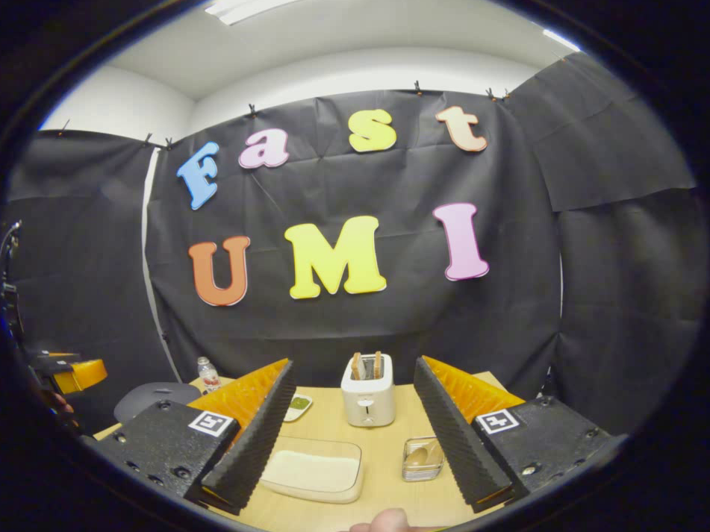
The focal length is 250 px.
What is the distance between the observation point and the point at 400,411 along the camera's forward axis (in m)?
0.561

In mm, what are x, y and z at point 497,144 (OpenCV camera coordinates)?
(670, -647, 842)

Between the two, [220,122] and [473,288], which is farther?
[220,122]

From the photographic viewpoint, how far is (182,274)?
2.836 feet

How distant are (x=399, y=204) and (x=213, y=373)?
37.65 inches

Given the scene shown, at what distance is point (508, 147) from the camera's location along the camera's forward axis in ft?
2.756

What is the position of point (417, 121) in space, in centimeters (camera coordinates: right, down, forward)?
(30.0, -77.8, 91.9)

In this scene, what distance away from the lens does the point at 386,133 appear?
0.921m

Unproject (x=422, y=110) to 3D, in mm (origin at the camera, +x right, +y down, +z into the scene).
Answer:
(338, -875, 926)

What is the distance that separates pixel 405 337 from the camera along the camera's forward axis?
821mm

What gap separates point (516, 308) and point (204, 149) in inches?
63.64

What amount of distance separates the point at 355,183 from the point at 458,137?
564mm

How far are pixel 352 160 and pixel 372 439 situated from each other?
1.090 meters

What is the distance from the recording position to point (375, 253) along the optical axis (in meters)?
0.878

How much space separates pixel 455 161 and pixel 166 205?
132.1 centimetres

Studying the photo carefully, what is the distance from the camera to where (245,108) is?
0.967 meters

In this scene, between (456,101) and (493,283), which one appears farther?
(456,101)

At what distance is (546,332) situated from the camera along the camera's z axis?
0.750 m

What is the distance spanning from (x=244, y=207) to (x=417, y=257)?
2.424ft

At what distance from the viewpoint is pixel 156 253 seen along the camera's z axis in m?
0.820

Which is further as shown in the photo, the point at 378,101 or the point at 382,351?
the point at 378,101
